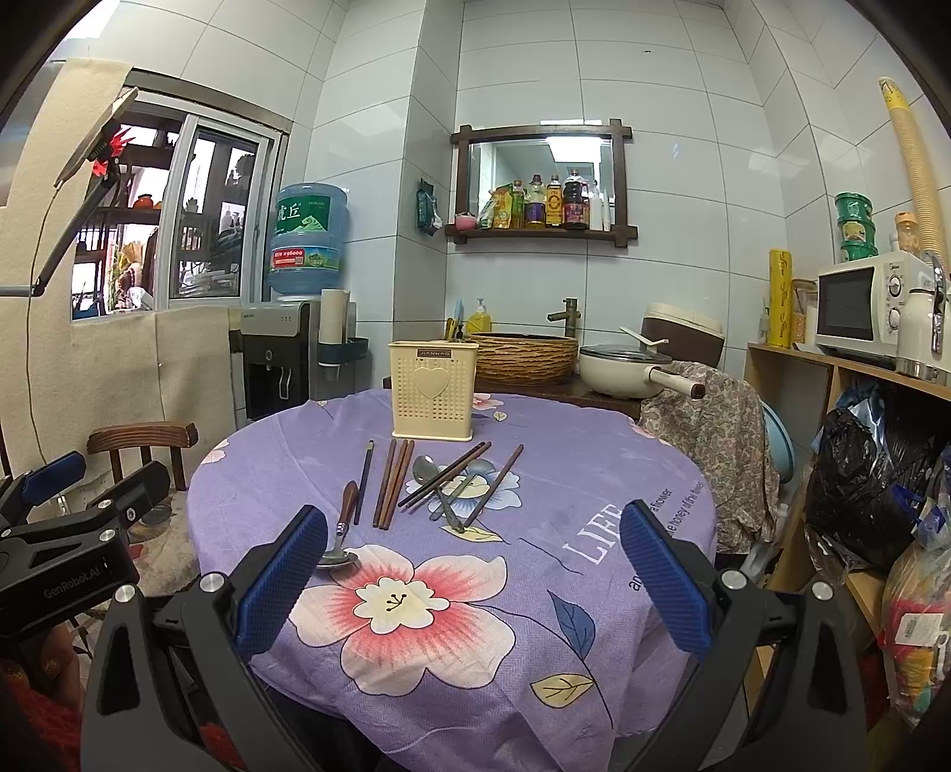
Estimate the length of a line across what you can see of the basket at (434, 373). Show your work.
True span ≈ 13.2 cm
Edges: (391, 388), (473, 392)
Apparent span = √((473 − 391)² + (392 − 388)²) = 82 px
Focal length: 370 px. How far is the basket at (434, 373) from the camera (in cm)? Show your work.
Depth = focal length × true span ÷ apparent span = 370 × 13.2 ÷ 82 = 59.6 cm
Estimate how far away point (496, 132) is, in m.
1.253
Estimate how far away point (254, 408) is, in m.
1.123
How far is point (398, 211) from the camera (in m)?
1.097
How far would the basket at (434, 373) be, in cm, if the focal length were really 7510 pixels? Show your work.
Depth = focal length × true span ÷ apparent span = 7510 × 13.2 ÷ 82 = 1208.9 cm
